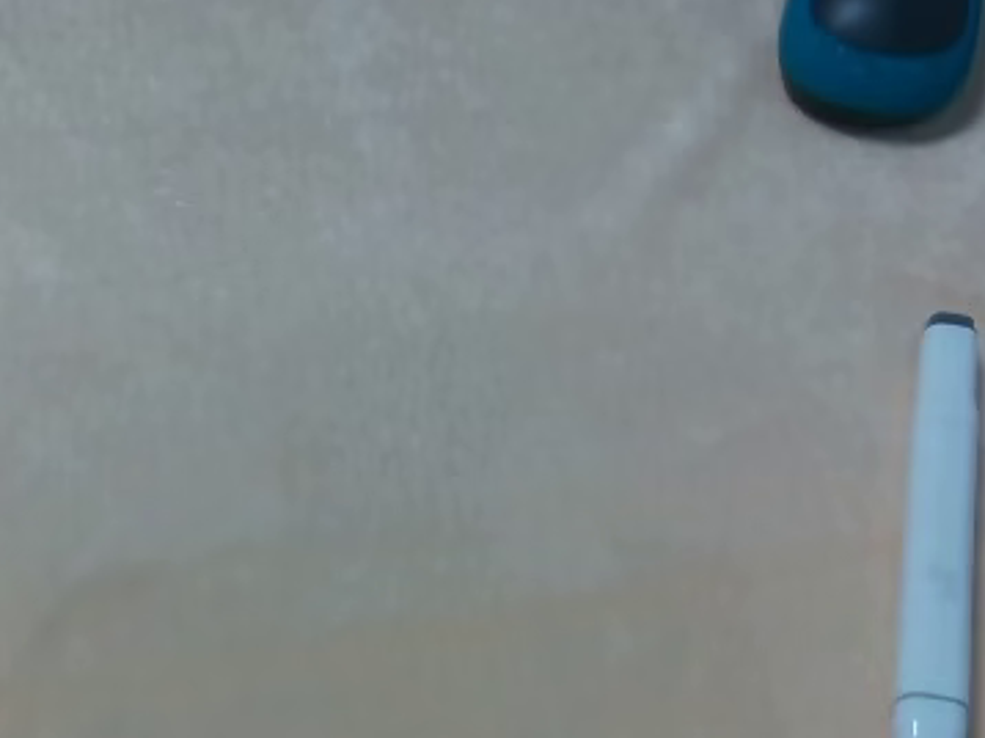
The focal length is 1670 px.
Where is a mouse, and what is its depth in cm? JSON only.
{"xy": [876, 42], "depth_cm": 46.9}
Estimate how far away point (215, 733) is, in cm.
38.9
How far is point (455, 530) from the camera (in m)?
0.419
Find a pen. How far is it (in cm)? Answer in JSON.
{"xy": [931, 711], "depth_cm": 38.1}
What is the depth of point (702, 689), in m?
0.396
